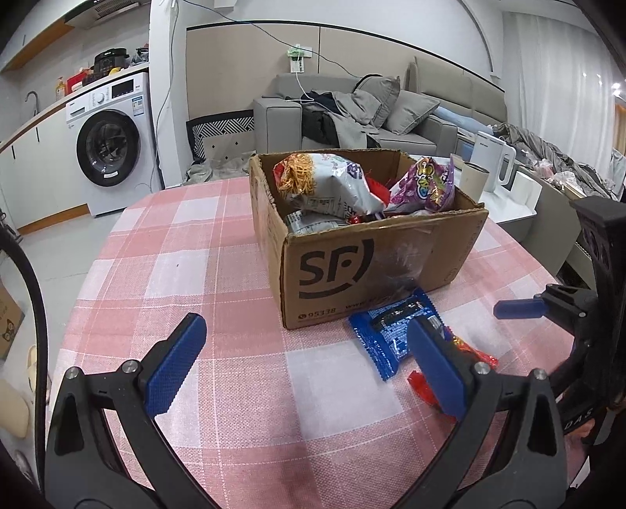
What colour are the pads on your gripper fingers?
Blue.
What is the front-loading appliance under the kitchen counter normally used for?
It is normally used for washing clothes.
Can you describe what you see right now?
An open cardboard box of packaged snacks sits on a checked tablecloth with more packets in front of it, gripper fingers are in the foreground, and a home interior with a sofa and kitchen area is behind.
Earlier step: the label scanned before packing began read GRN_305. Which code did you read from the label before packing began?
The label read GRN_305.
which is nearer, the point at pixel (391, 114) or the washing machine at pixel (110, 145)
The washing machine is nearer the lens.
